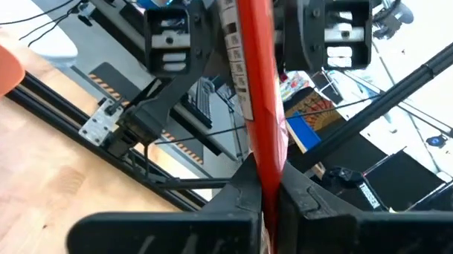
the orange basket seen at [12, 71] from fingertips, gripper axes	left: 0.351 m / up: 0.006 m / forward: 0.263 m
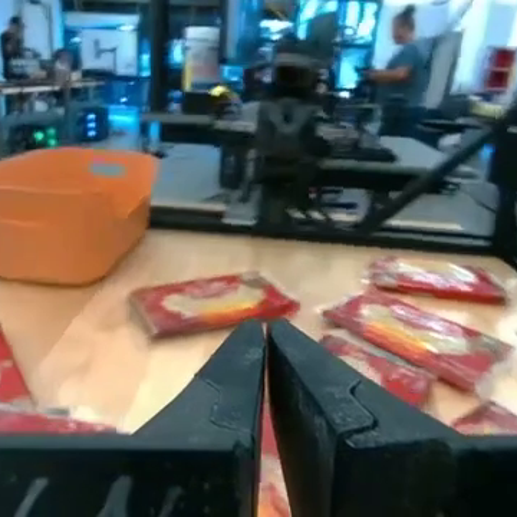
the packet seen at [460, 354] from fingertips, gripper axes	right: 0.212 m / down: 0.174 m / forward: 0.284 m
